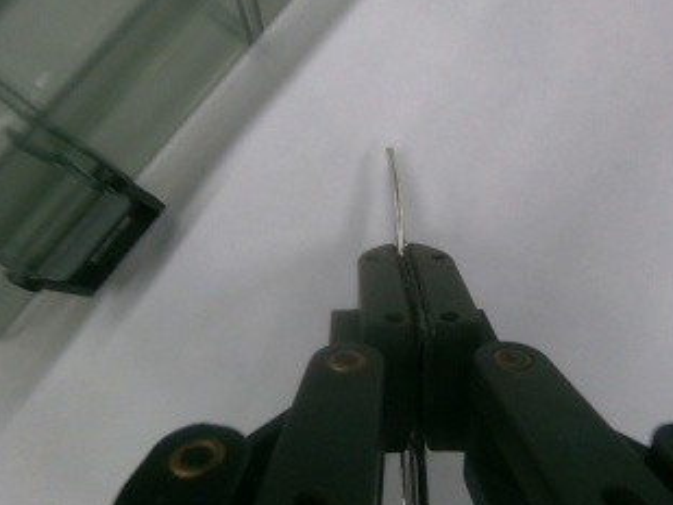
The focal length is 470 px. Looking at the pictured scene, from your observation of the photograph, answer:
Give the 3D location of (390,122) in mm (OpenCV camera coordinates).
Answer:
(14, -34, 124)

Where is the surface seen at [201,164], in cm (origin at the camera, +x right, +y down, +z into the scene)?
(-3.4, -2.2, 12.0)

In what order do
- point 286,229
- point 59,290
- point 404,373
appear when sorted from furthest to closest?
point 286,229 > point 59,290 > point 404,373

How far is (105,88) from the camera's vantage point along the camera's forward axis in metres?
0.085

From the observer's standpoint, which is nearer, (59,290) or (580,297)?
(59,290)

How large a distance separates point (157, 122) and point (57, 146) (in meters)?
0.030

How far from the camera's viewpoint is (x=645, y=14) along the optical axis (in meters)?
0.131

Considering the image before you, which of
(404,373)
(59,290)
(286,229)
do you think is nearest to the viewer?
(404,373)

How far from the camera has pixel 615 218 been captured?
125 mm

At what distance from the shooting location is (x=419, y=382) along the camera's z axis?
0.080m

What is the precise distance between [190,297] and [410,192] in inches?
2.42

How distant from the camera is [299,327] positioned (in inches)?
4.67

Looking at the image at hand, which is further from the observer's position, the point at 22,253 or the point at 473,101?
the point at 473,101

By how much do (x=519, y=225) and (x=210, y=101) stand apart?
86mm

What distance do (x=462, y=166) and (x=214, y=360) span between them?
0.264 feet

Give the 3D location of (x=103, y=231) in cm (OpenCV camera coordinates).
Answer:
(-4.6, -0.4, 9.6)

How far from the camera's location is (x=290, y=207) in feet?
0.396

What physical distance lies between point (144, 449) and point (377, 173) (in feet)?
0.292

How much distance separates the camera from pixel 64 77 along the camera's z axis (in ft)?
0.392

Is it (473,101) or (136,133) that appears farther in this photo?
(473,101)

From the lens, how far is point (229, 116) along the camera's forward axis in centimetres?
12.2

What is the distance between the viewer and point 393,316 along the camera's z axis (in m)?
0.081
